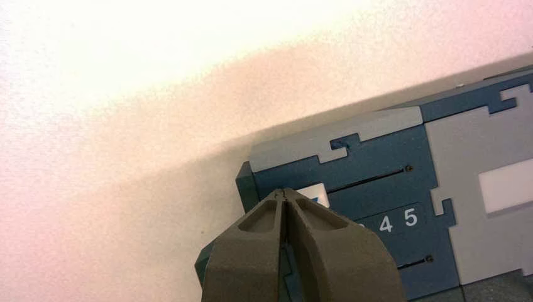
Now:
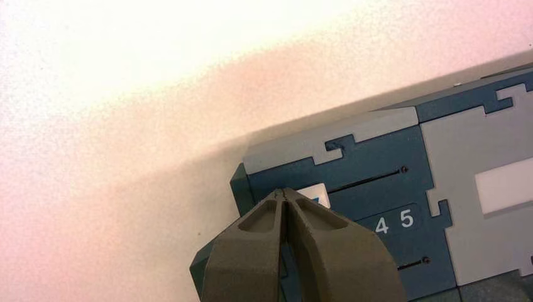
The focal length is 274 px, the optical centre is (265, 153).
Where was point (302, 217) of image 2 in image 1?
on the gripper
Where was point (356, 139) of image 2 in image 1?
[361, 138]
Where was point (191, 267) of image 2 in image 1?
[195, 265]
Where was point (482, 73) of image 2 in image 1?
[485, 75]
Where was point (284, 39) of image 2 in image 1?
[288, 39]
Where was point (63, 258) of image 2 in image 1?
[66, 255]
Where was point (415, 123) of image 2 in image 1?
[420, 122]
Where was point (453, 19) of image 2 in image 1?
[456, 21]
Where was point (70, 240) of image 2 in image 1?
[74, 237]
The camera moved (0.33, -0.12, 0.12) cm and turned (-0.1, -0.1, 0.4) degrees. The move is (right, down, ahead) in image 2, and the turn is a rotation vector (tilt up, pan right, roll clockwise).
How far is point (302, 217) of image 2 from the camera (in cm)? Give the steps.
In image 1: it moves with the camera, so can't triangulate
Estimated depth: about 9.8 cm
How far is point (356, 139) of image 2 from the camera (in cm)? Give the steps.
In image 1: (361, 138)
Lens distortion: small
Without the rotation = (361, 138) rotated by (0.1, 0.1, -0.4) degrees = (361, 137)
Parallax in x = 361 - 356 = 5 px, too small to triangulate
Estimated depth: about 14.9 cm
